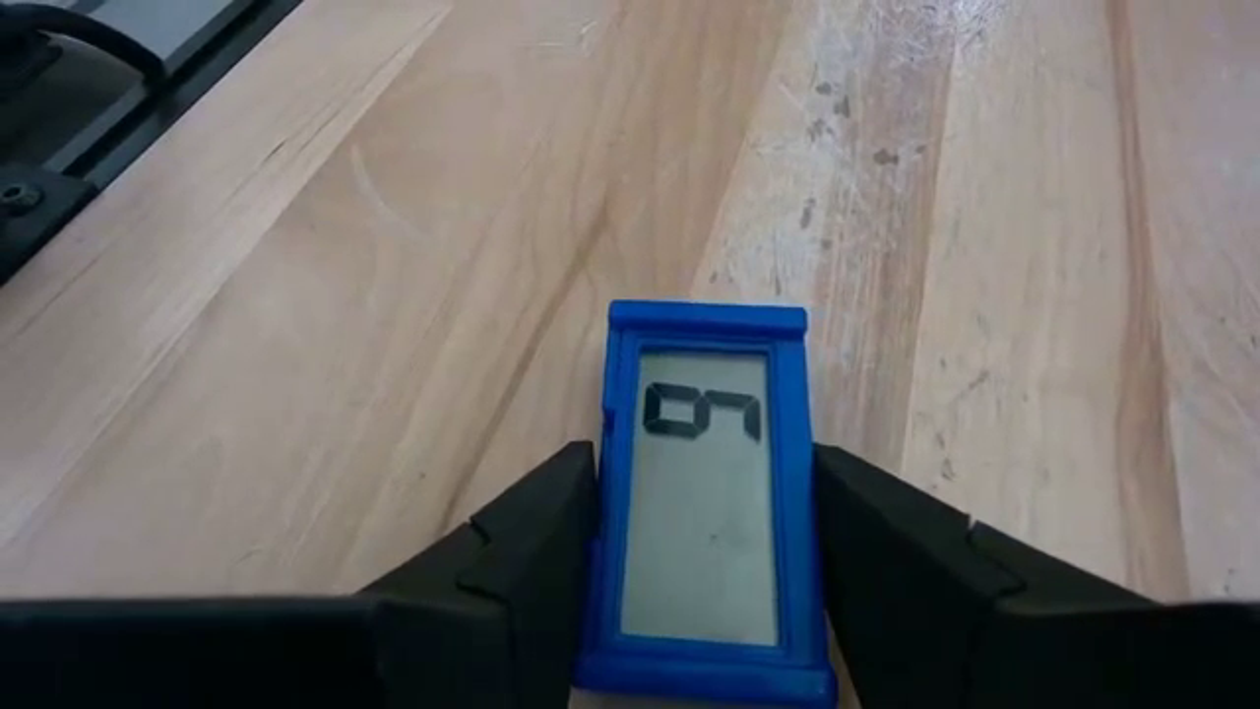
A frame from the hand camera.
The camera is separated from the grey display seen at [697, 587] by 9 centimeters.
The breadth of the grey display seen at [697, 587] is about 2 centimeters.
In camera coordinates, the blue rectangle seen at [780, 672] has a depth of 8 centimeters.
